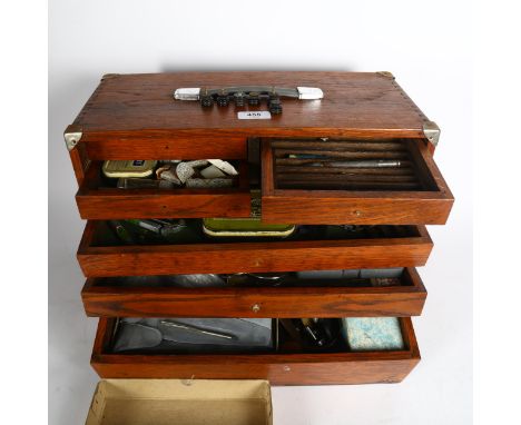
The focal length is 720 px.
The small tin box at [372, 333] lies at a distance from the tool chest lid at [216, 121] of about 318 millimeters.
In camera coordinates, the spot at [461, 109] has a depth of 957 millimeters.
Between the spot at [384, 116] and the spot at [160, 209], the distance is 253 millimeters.
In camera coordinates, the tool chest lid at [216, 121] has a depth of 741 millimeters.
